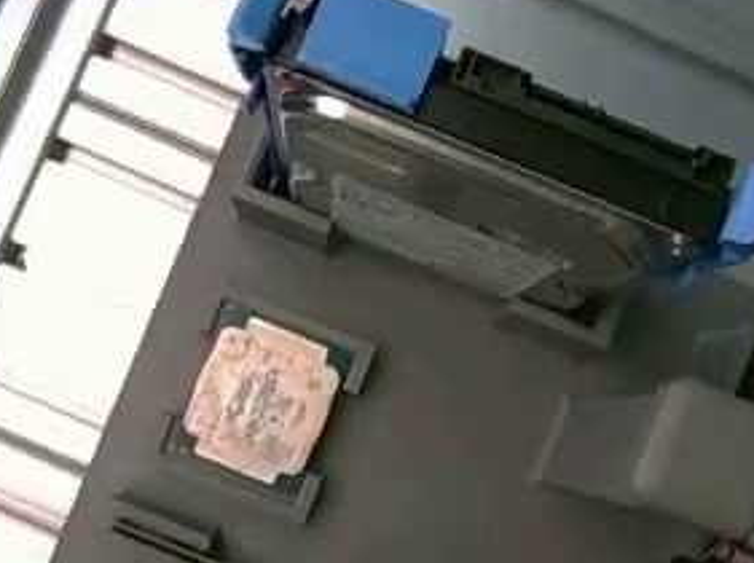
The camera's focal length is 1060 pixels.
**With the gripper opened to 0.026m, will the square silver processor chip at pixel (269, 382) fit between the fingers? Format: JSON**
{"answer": false}

